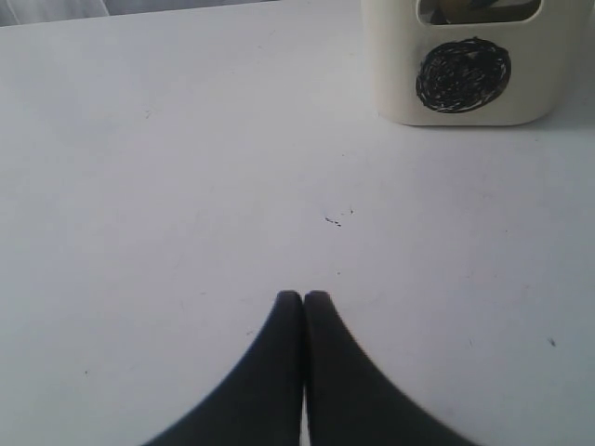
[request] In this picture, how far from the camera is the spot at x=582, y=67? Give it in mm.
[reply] 438
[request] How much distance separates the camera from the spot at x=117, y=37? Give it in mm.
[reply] 662
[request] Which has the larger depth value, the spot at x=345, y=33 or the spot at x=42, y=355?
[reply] spot at x=345, y=33
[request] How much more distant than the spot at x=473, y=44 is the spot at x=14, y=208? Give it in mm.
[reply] 60
